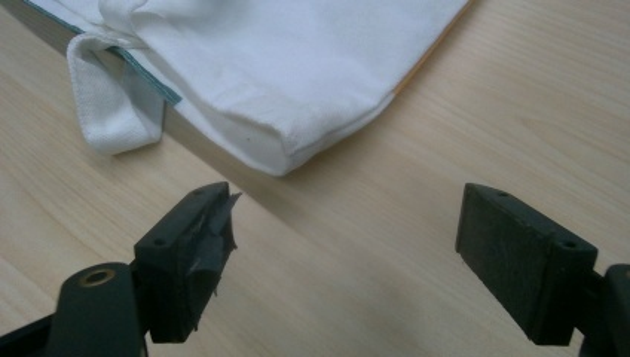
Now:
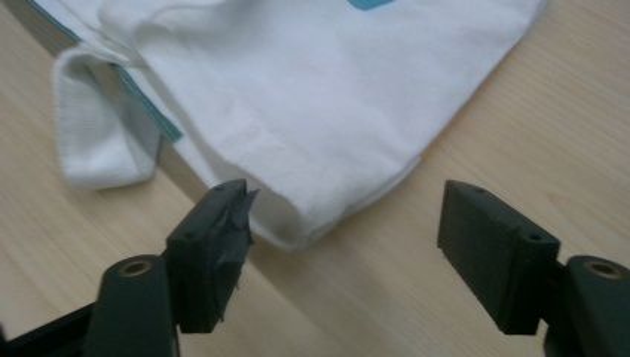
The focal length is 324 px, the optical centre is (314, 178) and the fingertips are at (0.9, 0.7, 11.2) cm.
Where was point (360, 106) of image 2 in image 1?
[336, 58]
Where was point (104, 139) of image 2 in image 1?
[116, 109]
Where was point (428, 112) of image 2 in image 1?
[397, 54]
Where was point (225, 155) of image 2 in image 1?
[218, 106]
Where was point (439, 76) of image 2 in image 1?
[405, 22]
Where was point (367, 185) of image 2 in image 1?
[344, 115]
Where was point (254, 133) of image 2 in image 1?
[243, 88]
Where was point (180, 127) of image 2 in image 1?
[179, 92]
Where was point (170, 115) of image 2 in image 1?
[169, 84]
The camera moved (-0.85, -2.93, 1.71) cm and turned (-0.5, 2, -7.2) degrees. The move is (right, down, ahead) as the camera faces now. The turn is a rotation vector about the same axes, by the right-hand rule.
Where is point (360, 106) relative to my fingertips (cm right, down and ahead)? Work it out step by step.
Match in image 1: (336, 58)
Lens distortion: small
With the camera's turn undone = (336, 58) rotated by (0.5, -2, 7.2) degrees = (340, 58)
Disparity in y = 58 - 106 = -48 px
Pixels from centre = 58 - 178 = -120 px
Depth = (focal length · move down - pixels from centre · move ahead) / disparity = (324 · (-2.93) - (-120) · 1.71) / (-48) = (-949.32 - (-205.2)) / (-48) = -744.12 / (-48) = 15.5 cm
Right of the camera = (x - centre x) · depth / focal length = (360 - 314) · 15.5 / 324 = 2.2 cm
Down from the camera = (y - centre y) · depth / focal length = (106 - 178) · 15.5 / 324 = -3.4 cm
Offset = (right, down, depth) - fingertips = (2.2, -3.4, 15.5) - (0.9, 0.7, 11.2) = (1.3, -4.1, 4.3) cm
Is that point where the fingertips would close? no
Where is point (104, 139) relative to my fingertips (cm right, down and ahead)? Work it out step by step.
Match in image 1: (116, 109)
Lens distortion: small
With the camera's turn undone = (116, 109) rotated by (0.5, -2, 7.2) degrees = (110, 79)
Disparity in y = 79 - 139 = -60 px
Pixels from centre = 79 - 178 = -99 px
Depth = (focal length · move down - pixels from centre · move ahead) / disparity = (324 · (-2.93) - (-99) · 1.71) / (-60) = (-949.32 - (-169.29)) / (-60) = -780.03 / (-60) = 13.0 cm
Right of the camera = (x - centre x) · depth / focal length = (104 - 314) · 13.0 / 324 = -8.4 cm
Down from the camera = (y - centre y) · depth / focal length = (139 - 178) · 13.0 / 324 = -1.6 cm
Offset = (right, down, depth) - fingertips = (-8.4, -1.6, 13.0) - (0.9, 0.7, 11.2) = (-9.3, -2.3, 1.8) cm
Is that point where the fingertips would close? no
